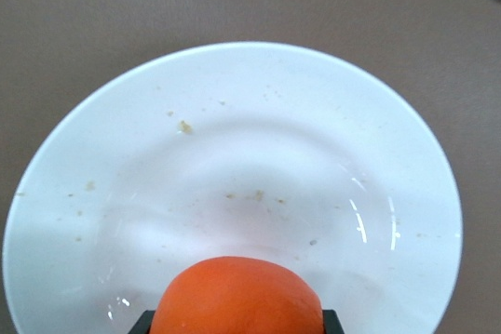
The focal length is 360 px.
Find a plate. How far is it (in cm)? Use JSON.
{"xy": [101, 176], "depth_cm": 16.5}
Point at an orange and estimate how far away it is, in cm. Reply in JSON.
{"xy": [234, 329], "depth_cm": 11.6}
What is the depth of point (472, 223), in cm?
21.2
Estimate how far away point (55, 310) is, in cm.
17.3
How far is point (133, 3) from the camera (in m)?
0.17
